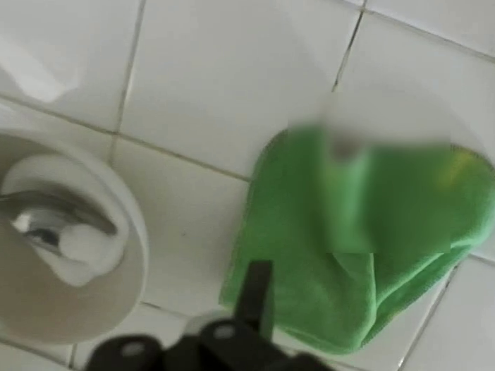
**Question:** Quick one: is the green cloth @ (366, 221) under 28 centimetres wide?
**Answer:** Yes

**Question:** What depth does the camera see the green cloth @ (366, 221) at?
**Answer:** 12.0 inches

